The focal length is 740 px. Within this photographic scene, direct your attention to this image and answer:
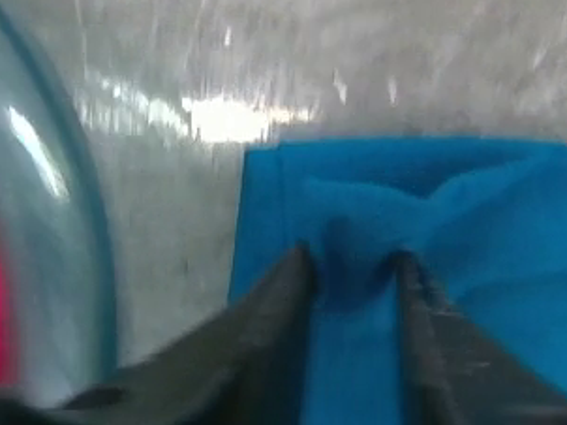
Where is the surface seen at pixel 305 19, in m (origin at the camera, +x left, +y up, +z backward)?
(-0.006, 0.048, -0.184)

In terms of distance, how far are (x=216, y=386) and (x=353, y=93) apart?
0.374 ft

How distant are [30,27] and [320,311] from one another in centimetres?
9.9

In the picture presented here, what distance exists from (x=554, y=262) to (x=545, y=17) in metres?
0.064

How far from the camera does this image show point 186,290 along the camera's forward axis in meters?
0.189

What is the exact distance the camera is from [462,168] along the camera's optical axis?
0.180 m

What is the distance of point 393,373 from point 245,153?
0.067 m

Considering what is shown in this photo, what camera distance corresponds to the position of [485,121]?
18.5 centimetres

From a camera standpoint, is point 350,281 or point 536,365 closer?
point 536,365

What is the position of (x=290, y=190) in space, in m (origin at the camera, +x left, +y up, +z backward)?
(-0.002, 0.005, -0.183)

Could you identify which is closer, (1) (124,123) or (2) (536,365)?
(2) (536,365)

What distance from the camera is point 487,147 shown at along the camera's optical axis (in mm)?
180

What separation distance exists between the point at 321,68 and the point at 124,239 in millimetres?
65

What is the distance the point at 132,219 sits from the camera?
18.8 cm

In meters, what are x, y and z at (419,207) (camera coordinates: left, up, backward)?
(-0.033, 0.001, -0.176)

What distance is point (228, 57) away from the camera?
18.5 cm

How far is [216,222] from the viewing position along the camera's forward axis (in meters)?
0.188

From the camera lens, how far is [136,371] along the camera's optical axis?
0.089m

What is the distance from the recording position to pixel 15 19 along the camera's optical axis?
7.29 inches

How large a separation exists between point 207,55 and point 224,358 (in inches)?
4.22
